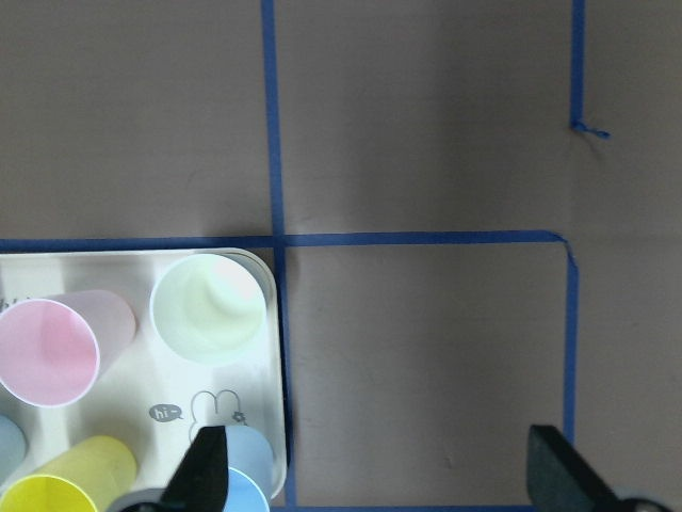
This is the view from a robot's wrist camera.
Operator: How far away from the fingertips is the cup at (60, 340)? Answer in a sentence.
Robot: The gap from the gripper tips to the cup at (60, 340) is around 12.8 inches.
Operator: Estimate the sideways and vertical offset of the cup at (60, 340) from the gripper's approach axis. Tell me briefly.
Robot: Go 9.3 inches left and 1.3 inches down.
